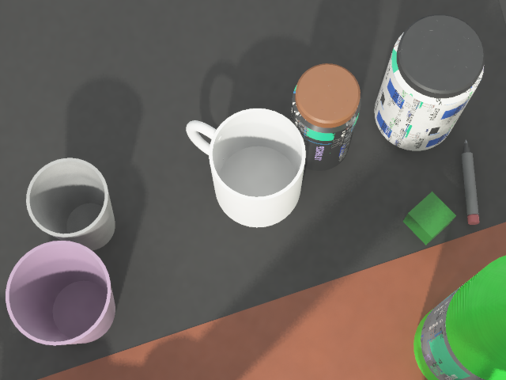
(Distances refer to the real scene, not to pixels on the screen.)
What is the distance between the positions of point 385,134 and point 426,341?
8.81 inches

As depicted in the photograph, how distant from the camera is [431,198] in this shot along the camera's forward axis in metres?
0.860

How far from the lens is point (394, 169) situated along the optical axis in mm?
904

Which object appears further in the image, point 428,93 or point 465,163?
point 465,163

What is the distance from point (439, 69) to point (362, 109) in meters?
0.162

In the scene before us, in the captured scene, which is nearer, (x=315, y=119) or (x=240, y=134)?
(x=315, y=119)

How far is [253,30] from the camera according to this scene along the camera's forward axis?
0.948 m

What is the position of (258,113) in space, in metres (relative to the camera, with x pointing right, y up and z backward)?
(0.005, 0.071, -0.818)

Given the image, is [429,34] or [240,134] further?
[240,134]

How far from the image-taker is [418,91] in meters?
0.775

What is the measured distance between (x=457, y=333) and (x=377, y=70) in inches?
14.05

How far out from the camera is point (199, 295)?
87.0cm

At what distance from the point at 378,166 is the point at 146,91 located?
25.4cm

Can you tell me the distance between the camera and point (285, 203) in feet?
2.733

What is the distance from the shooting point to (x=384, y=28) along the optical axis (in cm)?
94.7

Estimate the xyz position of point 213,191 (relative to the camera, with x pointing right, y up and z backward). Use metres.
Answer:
(-0.041, -0.001, -0.899)

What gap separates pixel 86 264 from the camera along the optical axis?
0.815 m

